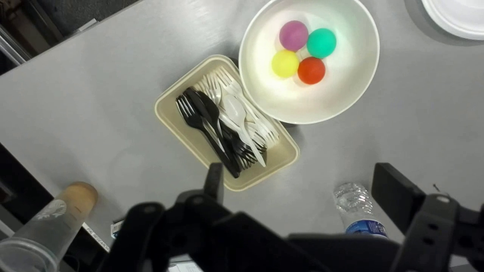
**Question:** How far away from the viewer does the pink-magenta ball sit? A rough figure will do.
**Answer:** 0.37 metres from the camera.

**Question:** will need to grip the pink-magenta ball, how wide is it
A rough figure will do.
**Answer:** Close to 0.04 metres.

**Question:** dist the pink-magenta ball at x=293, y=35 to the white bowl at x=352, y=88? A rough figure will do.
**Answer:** Around 0.11 metres, point to point.

